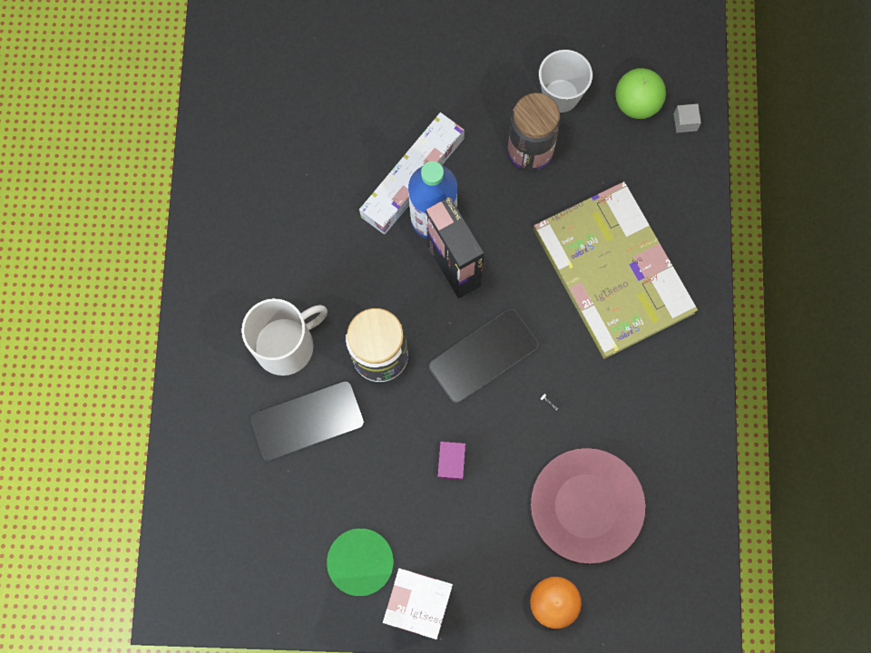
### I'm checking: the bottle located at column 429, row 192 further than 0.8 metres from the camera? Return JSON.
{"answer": true}

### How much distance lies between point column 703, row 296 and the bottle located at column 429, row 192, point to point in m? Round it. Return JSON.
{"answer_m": 0.5}

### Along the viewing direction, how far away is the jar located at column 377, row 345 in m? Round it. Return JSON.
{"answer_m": 1.6}

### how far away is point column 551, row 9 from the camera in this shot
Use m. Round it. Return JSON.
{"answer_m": 1.9}

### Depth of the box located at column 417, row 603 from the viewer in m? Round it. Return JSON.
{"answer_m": 1.5}

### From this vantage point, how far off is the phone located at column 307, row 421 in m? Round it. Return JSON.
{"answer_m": 1.7}

